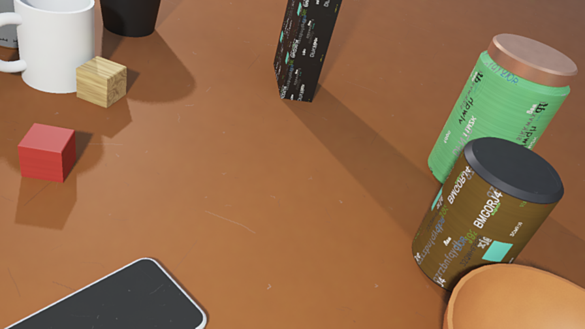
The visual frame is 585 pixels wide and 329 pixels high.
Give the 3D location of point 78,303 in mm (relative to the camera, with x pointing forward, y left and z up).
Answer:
(297, 131, -85)

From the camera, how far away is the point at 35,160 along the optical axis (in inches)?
14.53

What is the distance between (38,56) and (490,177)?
0.40 meters

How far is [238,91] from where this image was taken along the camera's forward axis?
56.0 centimetres

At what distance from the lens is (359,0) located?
37.18 inches

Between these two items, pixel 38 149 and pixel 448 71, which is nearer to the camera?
pixel 38 149

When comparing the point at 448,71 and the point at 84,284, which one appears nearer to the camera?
the point at 84,284

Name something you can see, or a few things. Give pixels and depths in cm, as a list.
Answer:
- can [485,210]: 33.8 cm
- cube [47,153]: 36.5 cm
- jar [505,98]: 42.8 cm

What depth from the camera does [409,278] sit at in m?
0.39

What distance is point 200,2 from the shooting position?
2.446 ft

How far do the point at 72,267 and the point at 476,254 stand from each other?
11.19 inches

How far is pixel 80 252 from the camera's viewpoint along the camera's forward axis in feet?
1.10

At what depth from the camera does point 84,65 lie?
464mm

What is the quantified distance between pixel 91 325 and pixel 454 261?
0.26 metres

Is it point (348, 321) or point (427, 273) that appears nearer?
point (348, 321)

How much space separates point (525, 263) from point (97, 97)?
0.43 metres

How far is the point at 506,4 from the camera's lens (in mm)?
1200

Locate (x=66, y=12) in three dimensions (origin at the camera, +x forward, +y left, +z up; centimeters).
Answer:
(43.4, 20.1, 13.5)
